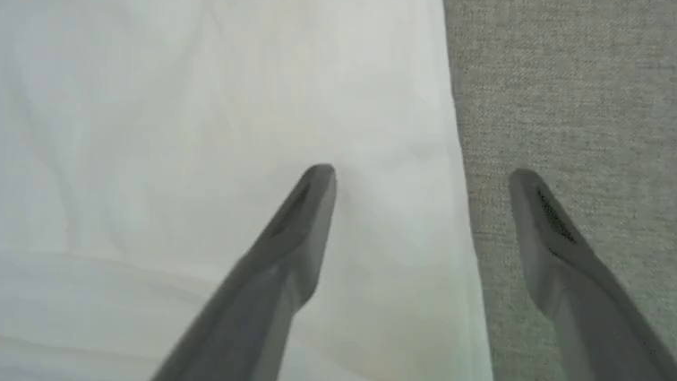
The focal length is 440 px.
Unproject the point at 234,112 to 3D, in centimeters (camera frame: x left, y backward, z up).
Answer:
(3.3, -14.9, 2.6)

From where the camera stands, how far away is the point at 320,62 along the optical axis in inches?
5.48

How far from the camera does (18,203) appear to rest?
17.3cm

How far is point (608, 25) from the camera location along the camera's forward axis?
0.110 metres

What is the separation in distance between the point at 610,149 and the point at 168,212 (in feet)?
0.436

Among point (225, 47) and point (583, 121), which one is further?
point (225, 47)

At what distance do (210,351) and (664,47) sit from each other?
128mm

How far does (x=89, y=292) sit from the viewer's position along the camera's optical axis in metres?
0.160

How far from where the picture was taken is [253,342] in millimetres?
70

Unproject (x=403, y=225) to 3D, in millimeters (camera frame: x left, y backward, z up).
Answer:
(-19, -131, -10)

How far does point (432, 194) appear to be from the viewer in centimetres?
12.7

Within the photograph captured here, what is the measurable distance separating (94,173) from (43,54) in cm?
5.6

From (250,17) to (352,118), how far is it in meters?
0.052

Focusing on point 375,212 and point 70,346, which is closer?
point 375,212

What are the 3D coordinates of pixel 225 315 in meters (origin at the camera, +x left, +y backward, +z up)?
(0.016, -0.071, -0.018)

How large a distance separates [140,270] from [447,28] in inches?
4.84

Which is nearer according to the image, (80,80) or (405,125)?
(405,125)

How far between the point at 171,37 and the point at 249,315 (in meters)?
0.122

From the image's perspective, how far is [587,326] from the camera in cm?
6.4

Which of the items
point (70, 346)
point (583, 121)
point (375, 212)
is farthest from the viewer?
point (70, 346)

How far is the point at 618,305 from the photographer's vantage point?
0.064 m

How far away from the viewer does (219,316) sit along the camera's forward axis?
2.83 inches

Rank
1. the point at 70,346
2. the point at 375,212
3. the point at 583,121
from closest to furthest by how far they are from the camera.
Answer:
the point at 583,121 → the point at 375,212 → the point at 70,346
